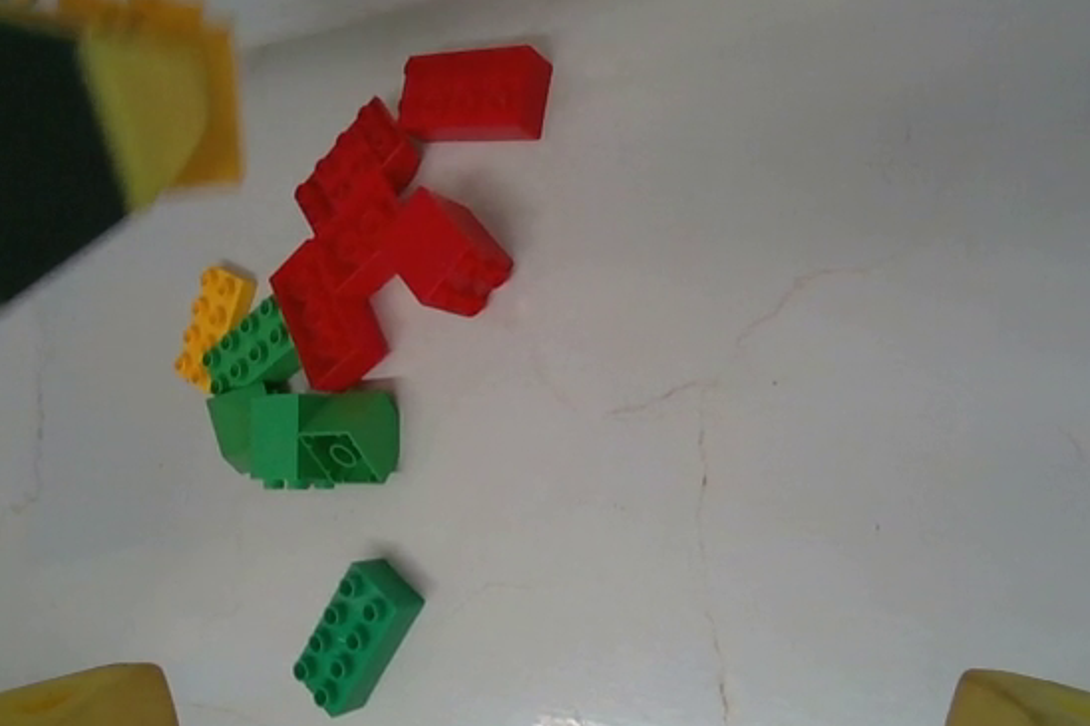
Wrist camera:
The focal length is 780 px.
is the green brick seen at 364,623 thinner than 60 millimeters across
yep
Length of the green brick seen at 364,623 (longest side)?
68 millimeters
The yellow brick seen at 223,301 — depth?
408 millimeters
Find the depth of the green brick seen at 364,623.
328 millimeters
